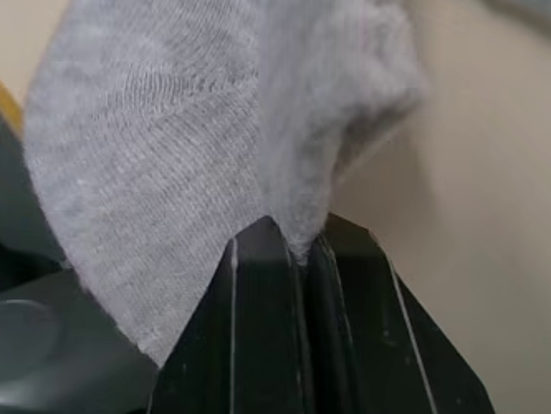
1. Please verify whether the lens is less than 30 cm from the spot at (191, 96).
Yes
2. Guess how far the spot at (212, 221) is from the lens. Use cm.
Close to 10.7 cm.
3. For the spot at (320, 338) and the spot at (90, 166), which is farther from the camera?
I think the spot at (90, 166).
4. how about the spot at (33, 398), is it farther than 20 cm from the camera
Yes
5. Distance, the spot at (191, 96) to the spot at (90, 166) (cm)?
Just about 2.3 cm.
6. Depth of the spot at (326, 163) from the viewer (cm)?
It's roughly 9.3 cm from the lens.
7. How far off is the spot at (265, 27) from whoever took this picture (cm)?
About 11.2 cm.
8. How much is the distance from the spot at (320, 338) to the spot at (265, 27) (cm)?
Close to 6.2 cm.
